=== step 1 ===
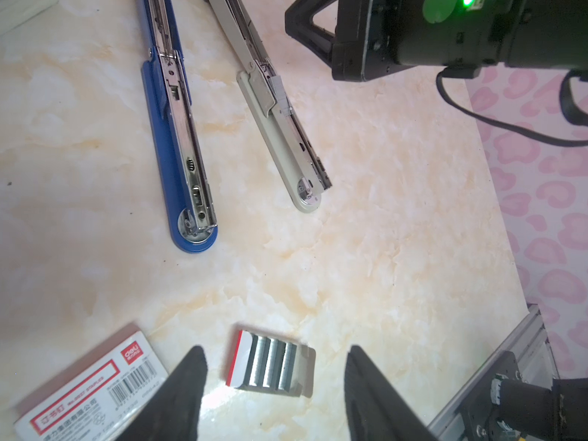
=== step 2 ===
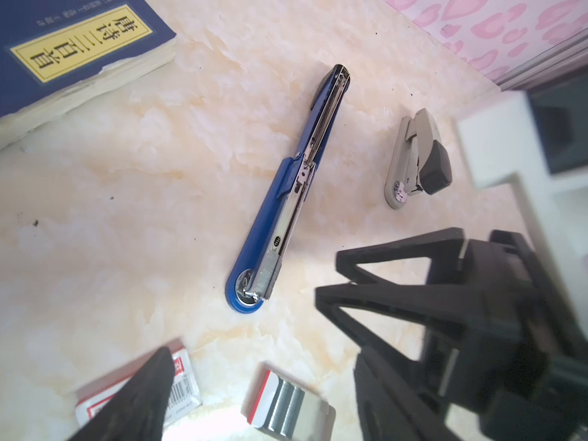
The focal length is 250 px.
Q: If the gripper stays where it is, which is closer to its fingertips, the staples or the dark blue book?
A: The staples.
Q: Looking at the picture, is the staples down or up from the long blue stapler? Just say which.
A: Down.
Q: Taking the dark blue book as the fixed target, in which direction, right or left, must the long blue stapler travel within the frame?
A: Left.
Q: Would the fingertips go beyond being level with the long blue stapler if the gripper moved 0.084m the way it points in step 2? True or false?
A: False.
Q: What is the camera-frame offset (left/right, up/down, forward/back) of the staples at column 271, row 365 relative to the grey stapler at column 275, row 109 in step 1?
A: Left: 0.003m, then down: 0.219m, then back: 0.033m.
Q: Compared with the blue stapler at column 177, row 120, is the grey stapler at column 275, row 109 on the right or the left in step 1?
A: Right.
